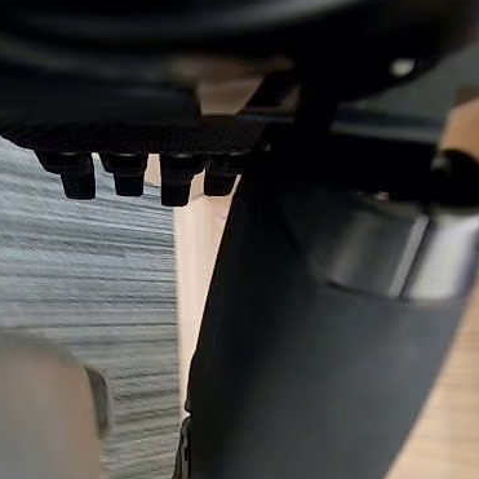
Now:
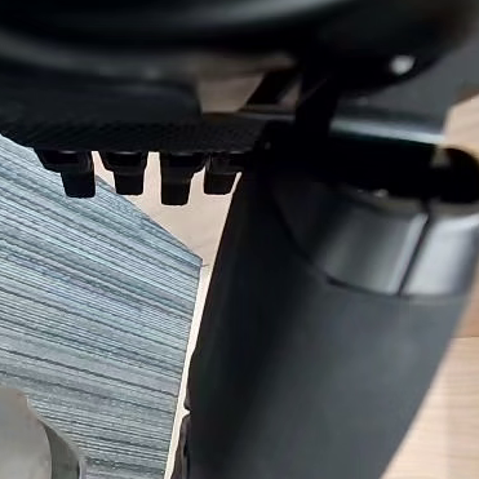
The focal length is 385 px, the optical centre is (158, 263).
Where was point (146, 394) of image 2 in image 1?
[149, 331]
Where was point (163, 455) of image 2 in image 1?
[177, 378]
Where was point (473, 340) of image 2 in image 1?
hidden
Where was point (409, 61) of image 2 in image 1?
on the gripper
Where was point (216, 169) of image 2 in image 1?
on the gripper
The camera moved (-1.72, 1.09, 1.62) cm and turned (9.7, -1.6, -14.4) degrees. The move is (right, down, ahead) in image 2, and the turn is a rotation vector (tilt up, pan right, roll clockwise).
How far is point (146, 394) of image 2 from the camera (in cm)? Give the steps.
In image 1: (149, 331)
Lens distortion: small
With the camera's turn undone = (149, 331) rotated by (-9.7, 1.6, 14.4) degrees = (134, 397)
Disparity in x = 134 - 146 = -12 px
Pixels from centre = 134 - 158 = -24 px
Depth = (focal length * move right - pixels from centre * move ahead) / disparity = (385 * (-1.72) - (-24) * 1.62) / (-12) = (-662.2 - (-38.88)) / (-12) = -623.32 / (-12) = 51.9 cm
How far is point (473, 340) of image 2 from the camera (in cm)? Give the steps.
In image 1: hidden, so can't triangulate
Estimated depth ≈ 58.1 cm
